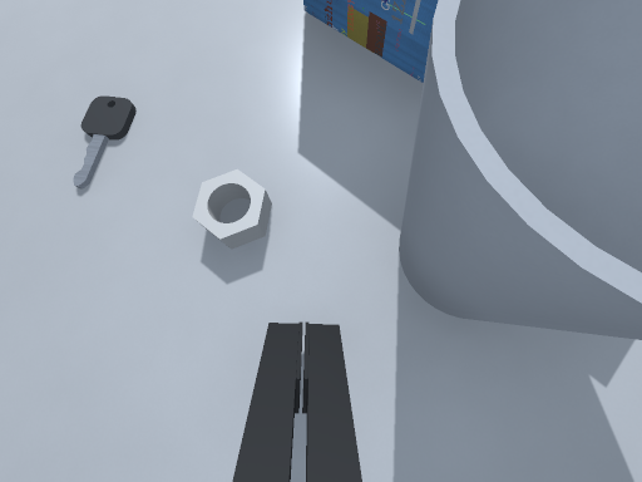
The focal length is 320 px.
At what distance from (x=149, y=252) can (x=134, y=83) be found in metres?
0.092

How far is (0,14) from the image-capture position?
18.4 cm

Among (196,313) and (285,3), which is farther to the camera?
(285,3)

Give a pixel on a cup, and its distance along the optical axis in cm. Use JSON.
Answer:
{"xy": [554, 141], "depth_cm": 9.6}

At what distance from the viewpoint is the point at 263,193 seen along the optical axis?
0.407 feet

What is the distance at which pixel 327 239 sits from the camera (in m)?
0.131

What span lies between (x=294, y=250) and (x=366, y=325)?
0.134ft

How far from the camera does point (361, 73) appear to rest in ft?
0.513

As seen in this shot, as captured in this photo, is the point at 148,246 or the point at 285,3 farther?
the point at 285,3

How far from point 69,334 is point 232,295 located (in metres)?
0.065

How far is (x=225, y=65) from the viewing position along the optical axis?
0.163 meters

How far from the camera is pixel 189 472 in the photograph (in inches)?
4.27

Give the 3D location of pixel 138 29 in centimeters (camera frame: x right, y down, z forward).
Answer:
(-9.8, -11.4, 17.4)

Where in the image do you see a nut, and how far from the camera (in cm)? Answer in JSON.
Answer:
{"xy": [226, 193], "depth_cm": 13.3}

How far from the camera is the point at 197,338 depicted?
12.2 cm

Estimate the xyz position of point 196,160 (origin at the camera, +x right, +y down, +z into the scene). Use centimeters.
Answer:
(-5.7, -3.7, 14.7)

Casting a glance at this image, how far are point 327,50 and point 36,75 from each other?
0.497ft

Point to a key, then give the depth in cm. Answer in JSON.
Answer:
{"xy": [103, 128], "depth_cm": 15.0}

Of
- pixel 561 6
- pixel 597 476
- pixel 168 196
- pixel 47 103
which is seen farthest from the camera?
pixel 47 103

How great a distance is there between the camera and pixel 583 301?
4.0cm
